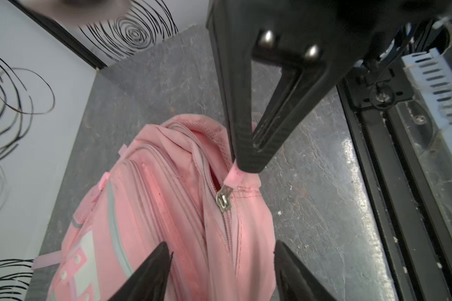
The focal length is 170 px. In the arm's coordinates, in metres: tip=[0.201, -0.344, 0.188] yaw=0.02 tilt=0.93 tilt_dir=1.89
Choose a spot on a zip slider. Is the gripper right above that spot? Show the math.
Zip slider: at (224, 199)
Going straight down, the gripper lands at: (241, 244)
Offset right in the image ≈ -0.003 m
Offset up in the image ≈ 0.028 m
Image right, in the arm's axes = (cos(yaw), sin(yaw)) = (cos(0.02), sin(0.02)) = (1.000, 0.020)
Image up, in the arm's axes = (-sin(yaw), cos(yaw)) = (-0.020, 1.000)
Move = offset right × image right + offset up × image up = -0.003 × (1.000, 0.020) + 0.028 × (-0.020, 1.000) = (-0.004, 0.028) m
Target = tip + move = (0.201, -0.344) + (-0.004, 0.028) = (0.197, -0.316) m
Distance to move = √((-0.004)² + 0.028²) = 0.028 m
Lined up (within 0.02 m)? 0.028 ≥ 0.02, so no
